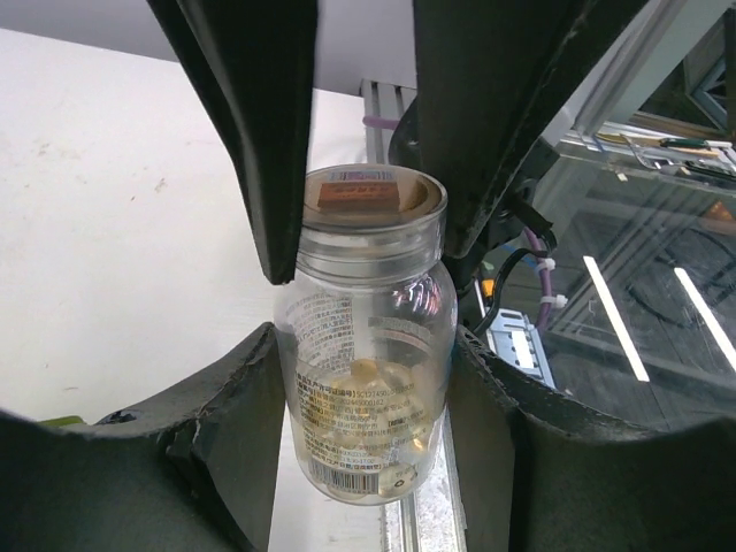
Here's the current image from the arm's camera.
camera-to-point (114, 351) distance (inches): 10.1
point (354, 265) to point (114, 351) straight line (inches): 8.6
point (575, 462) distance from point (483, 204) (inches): 2.4
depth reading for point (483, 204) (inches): 4.0
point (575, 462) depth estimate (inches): 2.0
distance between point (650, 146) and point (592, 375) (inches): 16.6
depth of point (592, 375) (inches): 12.8
